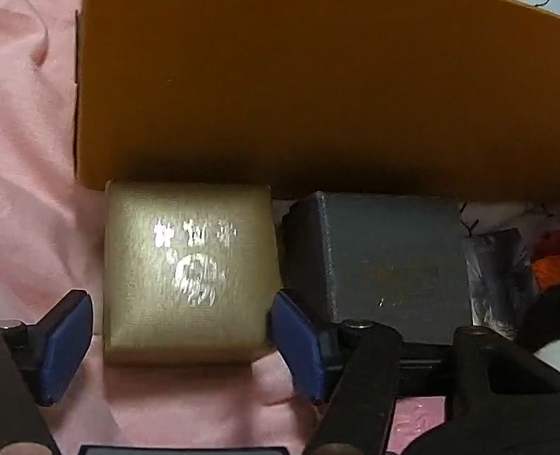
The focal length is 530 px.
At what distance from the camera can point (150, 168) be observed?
0.194 meters

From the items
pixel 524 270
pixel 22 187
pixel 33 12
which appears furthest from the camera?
pixel 524 270

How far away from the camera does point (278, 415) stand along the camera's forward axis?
19.9 cm

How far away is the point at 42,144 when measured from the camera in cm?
20.3

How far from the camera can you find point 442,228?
0.219 metres

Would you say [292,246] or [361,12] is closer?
[361,12]

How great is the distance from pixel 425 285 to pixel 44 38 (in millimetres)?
200

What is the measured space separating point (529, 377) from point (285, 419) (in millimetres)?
130

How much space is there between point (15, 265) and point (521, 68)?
196 mm

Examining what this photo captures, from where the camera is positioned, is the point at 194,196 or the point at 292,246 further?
the point at 292,246

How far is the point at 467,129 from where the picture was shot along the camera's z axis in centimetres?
20.3

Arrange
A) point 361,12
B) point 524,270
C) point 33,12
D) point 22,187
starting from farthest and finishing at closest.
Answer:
point 524,270
point 33,12
point 22,187
point 361,12

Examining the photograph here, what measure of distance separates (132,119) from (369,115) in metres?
0.083

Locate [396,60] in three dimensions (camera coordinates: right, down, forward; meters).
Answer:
(0.039, -0.052, 0.162)

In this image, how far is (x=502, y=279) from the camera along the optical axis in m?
0.253

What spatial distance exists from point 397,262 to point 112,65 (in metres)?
0.126

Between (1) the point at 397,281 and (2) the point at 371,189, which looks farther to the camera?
(2) the point at 371,189

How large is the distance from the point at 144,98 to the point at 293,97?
1.89 inches

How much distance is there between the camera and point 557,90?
18.8 cm

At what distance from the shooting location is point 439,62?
16.5cm

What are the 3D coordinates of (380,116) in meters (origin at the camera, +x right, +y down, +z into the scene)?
(0.037, -0.039, 0.187)

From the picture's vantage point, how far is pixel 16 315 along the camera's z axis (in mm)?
152

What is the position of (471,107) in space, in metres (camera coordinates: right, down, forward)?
(0.074, -0.043, 0.189)
